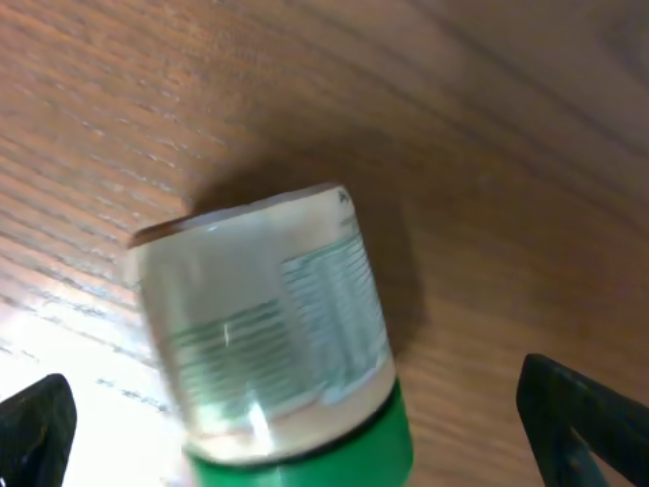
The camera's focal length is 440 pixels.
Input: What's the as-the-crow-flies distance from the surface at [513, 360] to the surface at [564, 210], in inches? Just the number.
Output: 2.5
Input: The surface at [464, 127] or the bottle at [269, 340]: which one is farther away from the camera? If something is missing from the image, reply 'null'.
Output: surface at [464, 127]
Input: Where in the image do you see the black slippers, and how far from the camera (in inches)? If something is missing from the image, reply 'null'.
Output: null
